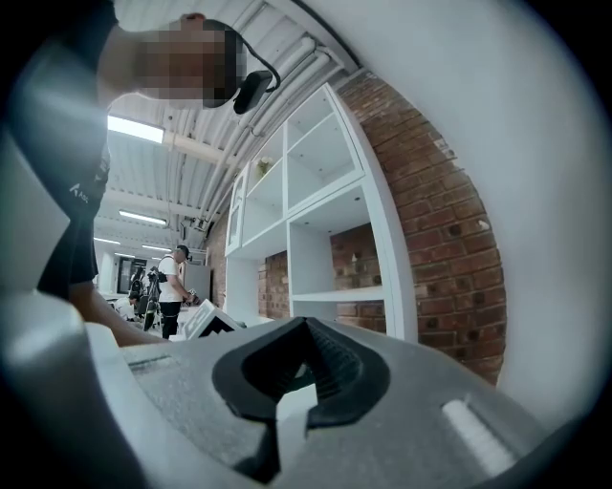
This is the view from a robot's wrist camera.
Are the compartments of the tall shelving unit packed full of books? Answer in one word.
No

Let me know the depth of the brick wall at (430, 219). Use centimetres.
About 43.8 cm.

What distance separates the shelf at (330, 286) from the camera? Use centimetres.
About 56.6 cm.

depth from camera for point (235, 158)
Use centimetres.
About 160.1 cm.

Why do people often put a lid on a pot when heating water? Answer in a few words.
To make it boil faster

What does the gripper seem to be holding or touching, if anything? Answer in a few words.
Possibly a thin white piece

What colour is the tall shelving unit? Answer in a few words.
White

